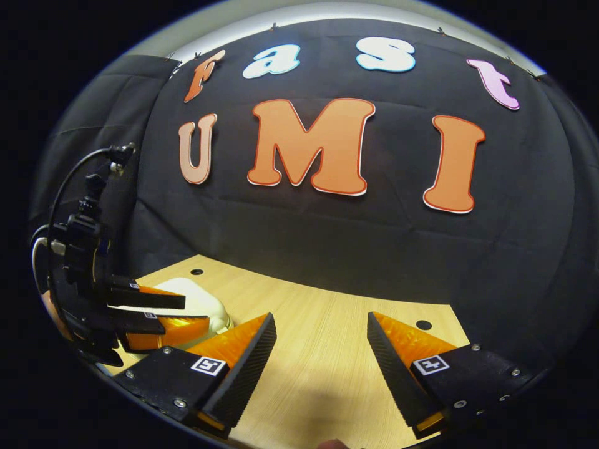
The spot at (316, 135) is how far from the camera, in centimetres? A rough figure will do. Roughly 50 centimetres
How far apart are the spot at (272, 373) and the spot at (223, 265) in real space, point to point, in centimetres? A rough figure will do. Roughly 57 centimetres
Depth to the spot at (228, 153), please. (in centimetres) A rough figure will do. Roughly 63 centimetres
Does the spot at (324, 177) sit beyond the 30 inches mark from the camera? No
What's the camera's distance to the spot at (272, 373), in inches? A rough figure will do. Roughly 12 inches
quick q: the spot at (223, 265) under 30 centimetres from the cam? No
